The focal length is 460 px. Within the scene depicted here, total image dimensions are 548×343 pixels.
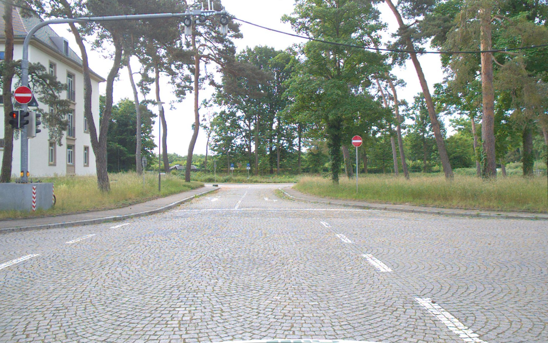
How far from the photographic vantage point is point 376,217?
16125 mm

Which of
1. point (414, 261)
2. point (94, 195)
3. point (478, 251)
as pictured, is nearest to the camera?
point (414, 261)

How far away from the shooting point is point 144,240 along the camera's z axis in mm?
10212

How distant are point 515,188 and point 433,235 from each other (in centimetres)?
972

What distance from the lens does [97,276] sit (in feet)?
22.2

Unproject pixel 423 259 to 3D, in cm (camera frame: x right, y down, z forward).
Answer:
(254, 151, 809)

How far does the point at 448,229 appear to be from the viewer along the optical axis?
1234cm

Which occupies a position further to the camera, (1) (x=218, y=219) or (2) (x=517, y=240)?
(1) (x=218, y=219)

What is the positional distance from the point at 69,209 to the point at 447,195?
15678 millimetres

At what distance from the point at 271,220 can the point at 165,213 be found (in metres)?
5.92

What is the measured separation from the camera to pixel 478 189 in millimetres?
19875

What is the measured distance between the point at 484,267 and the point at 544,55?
74.3ft

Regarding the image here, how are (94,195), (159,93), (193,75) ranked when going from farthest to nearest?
1. (159,93)
2. (193,75)
3. (94,195)

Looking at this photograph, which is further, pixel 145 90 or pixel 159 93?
pixel 159 93

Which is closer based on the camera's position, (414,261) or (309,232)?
(414,261)

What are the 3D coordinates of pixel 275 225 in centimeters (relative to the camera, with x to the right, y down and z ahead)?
(-7, 153, 1302)

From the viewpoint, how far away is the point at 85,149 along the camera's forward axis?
51331mm

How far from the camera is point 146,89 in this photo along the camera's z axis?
119 feet

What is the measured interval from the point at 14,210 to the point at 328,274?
1253 centimetres

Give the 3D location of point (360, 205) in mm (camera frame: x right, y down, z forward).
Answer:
(3884, 1656, 21920)

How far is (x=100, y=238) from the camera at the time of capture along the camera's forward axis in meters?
10.6

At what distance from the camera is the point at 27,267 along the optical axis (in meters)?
7.37

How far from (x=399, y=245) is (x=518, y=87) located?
16.3 metres
